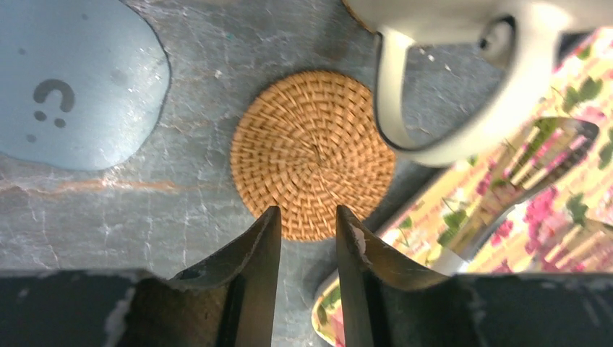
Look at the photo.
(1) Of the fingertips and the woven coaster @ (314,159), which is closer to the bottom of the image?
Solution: the fingertips
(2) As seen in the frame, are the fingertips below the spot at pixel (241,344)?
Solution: nope
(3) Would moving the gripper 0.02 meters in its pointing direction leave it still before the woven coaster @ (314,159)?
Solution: yep
